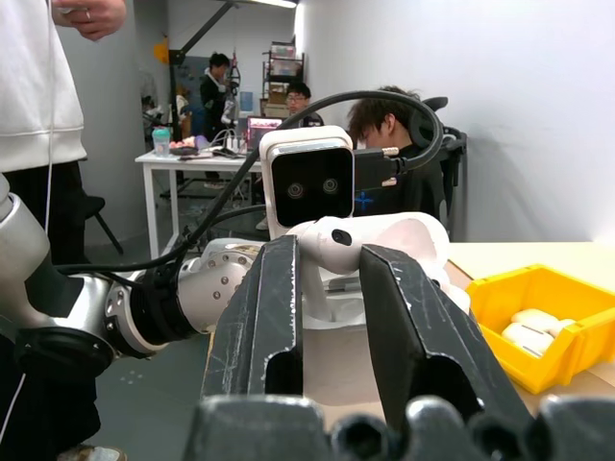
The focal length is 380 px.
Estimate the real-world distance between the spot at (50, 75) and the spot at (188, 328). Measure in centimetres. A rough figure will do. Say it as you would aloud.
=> sixty-three centimetres
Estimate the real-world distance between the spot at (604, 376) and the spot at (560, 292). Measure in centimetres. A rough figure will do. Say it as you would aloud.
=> twelve centimetres
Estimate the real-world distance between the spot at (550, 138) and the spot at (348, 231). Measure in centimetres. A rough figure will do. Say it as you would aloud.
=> one hundred six centimetres
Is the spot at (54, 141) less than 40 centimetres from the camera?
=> nope
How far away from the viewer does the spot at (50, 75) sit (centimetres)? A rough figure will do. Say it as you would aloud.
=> sixty-six centimetres
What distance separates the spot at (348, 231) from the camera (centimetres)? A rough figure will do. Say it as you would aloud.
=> ten centimetres
